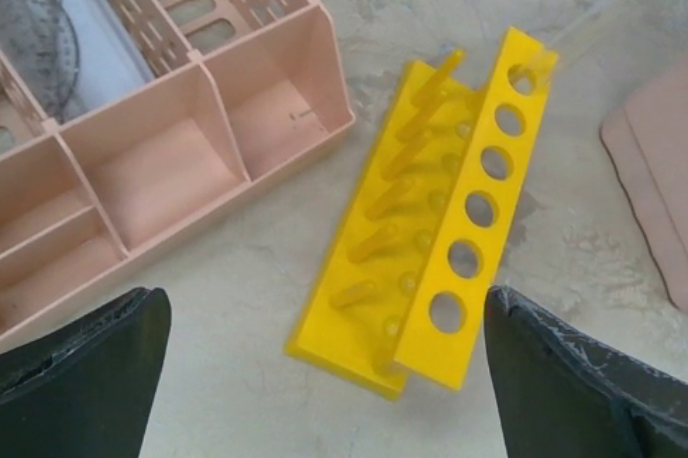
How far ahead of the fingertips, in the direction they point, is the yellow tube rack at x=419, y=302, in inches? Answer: 3 inches
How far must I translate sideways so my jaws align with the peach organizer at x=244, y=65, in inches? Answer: left 2 inches
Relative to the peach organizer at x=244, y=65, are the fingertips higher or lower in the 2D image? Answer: lower
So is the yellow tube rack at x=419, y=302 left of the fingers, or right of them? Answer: right
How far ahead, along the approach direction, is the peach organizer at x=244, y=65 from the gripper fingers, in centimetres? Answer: 22 centimetres
